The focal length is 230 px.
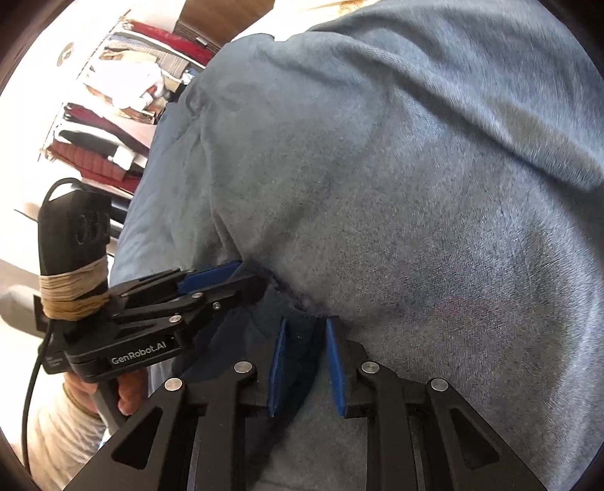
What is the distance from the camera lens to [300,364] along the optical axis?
0.103 m

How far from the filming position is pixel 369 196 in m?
0.095

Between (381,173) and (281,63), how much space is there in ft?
0.653

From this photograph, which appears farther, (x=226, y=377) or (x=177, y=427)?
(x=226, y=377)

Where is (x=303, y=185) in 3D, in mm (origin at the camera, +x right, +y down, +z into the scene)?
(-1, -41, 124)

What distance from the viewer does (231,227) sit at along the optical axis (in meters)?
0.155

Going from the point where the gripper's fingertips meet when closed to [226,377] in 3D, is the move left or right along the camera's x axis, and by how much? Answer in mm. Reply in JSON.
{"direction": "left", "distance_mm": 27}

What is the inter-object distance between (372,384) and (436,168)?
82 mm

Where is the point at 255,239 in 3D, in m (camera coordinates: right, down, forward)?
(-0.029, -0.012, 0.137)

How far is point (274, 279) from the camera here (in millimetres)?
126

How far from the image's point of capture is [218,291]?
12.4 centimetres

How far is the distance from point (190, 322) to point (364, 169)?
0.111 meters

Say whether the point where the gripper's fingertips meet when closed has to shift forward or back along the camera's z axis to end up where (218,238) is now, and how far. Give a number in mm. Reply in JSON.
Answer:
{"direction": "forward", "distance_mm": 34}

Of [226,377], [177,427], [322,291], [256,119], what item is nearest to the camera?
[177,427]

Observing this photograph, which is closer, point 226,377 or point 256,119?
point 226,377

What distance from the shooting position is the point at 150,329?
0.302 feet

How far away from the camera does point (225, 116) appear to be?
25.2 cm

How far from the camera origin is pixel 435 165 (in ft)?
0.249

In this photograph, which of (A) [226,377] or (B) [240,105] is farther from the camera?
(B) [240,105]

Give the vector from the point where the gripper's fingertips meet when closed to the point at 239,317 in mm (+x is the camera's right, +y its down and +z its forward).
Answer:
(-40, -2, 3)

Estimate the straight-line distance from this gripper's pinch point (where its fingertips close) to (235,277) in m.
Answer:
0.049

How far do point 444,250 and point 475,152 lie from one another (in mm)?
42

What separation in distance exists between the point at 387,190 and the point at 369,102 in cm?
6.2

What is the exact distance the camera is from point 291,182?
0.131 metres

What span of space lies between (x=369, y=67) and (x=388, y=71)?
1.7 cm

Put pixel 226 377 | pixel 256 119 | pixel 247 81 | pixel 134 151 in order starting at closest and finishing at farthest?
pixel 226 377 → pixel 256 119 → pixel 247 81 → pixel 134 151

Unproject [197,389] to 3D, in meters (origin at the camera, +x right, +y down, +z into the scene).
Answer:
(-0.036, 0.043, 0.064)
